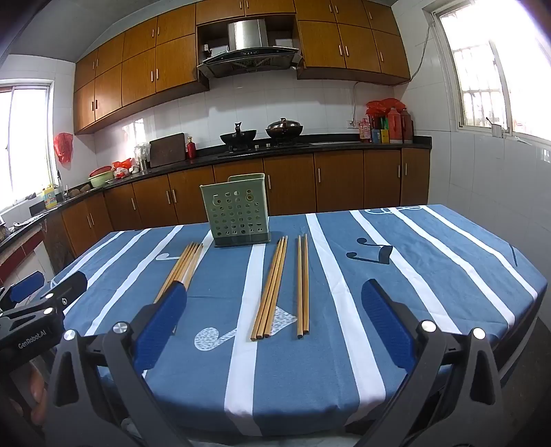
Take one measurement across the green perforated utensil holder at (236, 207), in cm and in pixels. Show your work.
Actual size ≈ 12.8 cm
Edge pixels: (207, 213), (266, 207)
Size in pixels = √((266 − 207)² + (213 − 207)²) = 59 px
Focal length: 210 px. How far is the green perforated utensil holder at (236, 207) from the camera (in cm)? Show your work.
Depth = focal length × actual size / size in pixels = 210 × 12.8 / 59 = 45.6 cm
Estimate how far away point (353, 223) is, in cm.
51.2
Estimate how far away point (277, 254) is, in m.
0.403
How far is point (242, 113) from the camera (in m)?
1.859
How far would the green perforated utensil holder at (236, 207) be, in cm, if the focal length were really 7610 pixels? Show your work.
Depth = focal length × actual size / size in pixels = 7610 × 12.8 / 59 = 1651.0 cm
